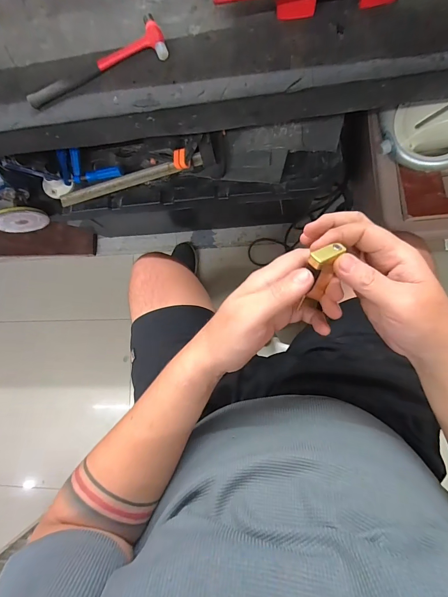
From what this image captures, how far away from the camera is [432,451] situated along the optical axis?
403mm

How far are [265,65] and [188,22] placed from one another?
0.115 metres

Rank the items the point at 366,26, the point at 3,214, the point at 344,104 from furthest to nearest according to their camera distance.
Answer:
1. the point at 3,214
2. the point at 344,104
3. the point at 366,26

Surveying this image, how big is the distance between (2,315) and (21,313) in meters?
0.068

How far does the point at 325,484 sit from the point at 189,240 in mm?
942

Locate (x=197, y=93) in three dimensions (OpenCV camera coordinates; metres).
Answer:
(-0.030, -0.237, 0.357)

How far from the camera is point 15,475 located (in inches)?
49.41

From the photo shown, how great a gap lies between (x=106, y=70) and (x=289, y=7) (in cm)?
22.0

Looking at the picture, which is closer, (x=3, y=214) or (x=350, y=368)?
(x=350, y=368)

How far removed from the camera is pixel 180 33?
14.43 inches

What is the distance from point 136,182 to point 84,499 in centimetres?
66.0

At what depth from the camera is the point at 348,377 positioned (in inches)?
18.21

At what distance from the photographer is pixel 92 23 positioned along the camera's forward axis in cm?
38.8

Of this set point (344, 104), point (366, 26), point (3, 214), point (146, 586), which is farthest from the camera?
point (3, 214)

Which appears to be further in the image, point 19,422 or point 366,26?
point 19,422

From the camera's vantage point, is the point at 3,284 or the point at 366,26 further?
the point at 3,284

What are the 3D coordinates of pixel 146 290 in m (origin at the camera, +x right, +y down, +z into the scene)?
(-0.135, -0.014, 0.535)

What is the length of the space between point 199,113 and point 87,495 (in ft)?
1.488

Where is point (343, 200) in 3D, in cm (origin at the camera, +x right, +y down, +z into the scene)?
(40.3, -32.8, 103.6)

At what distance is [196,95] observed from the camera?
0.357 meters

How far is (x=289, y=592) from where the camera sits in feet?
0.655

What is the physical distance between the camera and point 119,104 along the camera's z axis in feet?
1.202

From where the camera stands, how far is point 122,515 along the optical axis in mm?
314
